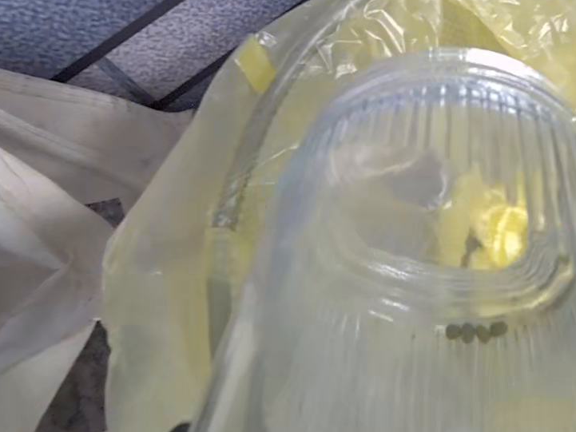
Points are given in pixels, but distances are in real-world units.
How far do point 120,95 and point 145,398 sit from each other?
1.400 feet

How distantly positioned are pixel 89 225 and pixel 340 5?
0.216m

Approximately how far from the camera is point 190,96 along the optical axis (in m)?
0.592

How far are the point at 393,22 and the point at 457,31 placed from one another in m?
0.027

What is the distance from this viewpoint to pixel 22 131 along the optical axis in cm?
39.0

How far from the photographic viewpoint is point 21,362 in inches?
9.99

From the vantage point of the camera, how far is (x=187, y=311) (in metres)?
0.190

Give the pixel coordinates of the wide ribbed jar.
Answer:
[440, 257]

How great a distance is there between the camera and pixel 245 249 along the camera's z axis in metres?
0.198

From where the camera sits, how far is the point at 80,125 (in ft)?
1.531

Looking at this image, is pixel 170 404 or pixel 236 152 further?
pixel 236 152

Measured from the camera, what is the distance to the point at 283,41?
0.220 meters

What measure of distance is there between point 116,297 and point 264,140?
0.220 feet

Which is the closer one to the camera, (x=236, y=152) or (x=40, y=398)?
(x=236, y=152)

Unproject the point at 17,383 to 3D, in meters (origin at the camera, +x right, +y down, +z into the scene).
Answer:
(-0.099, 0.058, 0.253)

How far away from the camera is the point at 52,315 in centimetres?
35.1

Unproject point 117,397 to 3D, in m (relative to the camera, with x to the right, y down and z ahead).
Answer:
(-0.046, 0.048, 0.183)

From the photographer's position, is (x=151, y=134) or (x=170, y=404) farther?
(x=151, y=134)
